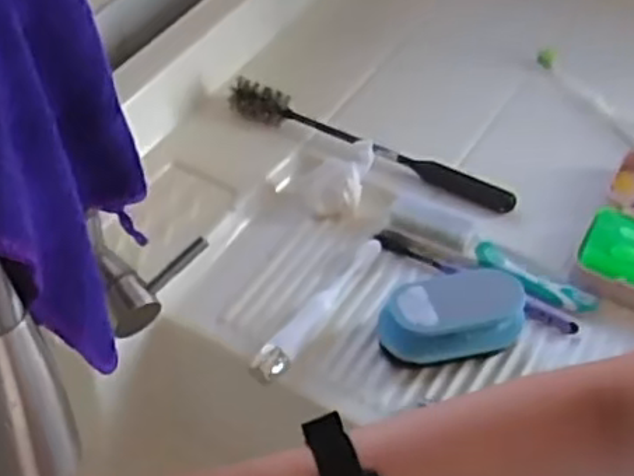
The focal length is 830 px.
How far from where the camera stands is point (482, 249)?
737 mm

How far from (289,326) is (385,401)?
0.315ft

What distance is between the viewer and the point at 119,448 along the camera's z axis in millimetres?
710

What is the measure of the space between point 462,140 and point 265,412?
0.323 metres

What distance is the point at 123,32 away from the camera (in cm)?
79.6

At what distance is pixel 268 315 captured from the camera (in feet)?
2.272

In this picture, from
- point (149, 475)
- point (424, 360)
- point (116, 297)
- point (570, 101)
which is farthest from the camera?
point (570, 101)

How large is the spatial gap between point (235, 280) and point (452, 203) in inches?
8.35

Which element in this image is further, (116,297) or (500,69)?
(500,69)

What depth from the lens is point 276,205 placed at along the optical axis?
2.506ft

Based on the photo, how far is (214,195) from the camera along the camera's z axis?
0.774m

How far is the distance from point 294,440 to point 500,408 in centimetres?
35.6

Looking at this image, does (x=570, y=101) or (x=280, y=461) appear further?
(x=570, y=101)

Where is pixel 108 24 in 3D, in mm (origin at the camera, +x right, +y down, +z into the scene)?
(-193, -195, 780)

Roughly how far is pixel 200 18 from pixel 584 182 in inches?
15.52

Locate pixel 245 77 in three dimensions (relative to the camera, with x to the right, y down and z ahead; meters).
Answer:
(-0.072, -0.156, 0.843)

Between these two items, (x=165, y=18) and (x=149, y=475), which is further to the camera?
(x=165, y=18)

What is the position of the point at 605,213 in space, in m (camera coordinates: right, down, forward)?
(0.244, -0.018, 0.751)

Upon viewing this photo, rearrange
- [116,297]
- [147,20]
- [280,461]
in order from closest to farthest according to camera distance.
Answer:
[280,461] < [116,297] < [147,20]

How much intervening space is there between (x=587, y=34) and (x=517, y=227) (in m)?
0.310

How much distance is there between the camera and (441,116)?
0.865 m

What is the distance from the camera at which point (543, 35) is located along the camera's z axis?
0.954m

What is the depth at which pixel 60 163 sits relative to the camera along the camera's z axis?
333mm
